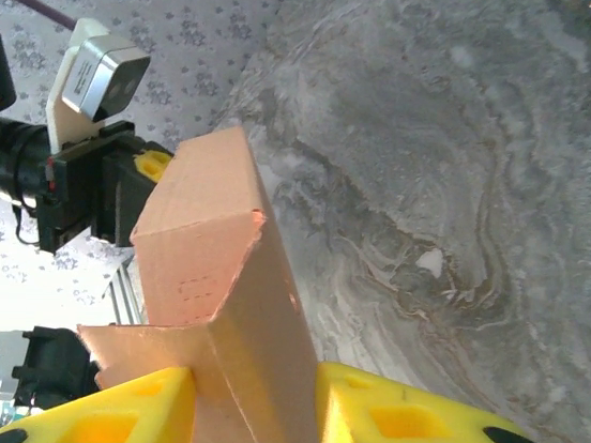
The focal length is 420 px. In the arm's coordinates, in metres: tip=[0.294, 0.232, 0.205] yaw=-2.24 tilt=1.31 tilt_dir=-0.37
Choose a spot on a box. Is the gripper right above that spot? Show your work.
Box: pixel (211, 238)
Spot straight below the gripper: (254, 384)
Error right in the picture ≈ -0.001 m
Error up in the picture ≈ 0.037 m
Picture right, in the arm's axes = (cos(yaw), sin(yaw)) = (cos(-2.24), sin(-2.24)) = (-0.620, -0.784)
Picture up, in the arm's axes = (-sin(yaw), cos(yaw)) = (0.784, -0.620)
Move = error right × picture right + error up × picture up = -0.001 × (-0.620, -0.784) + 0.037 × (0.784, -0.620) = (0.030, -0.022) m
New position = tip + move = (0.294, 0.232) + (0.030, -0.022) = (0.324, 0.210) m
Distance to move = √(0.030² + (-0.022)²) = 0.037 m
Lined up (within 0.02 m)? 0.037 ≥ 0.02, so no
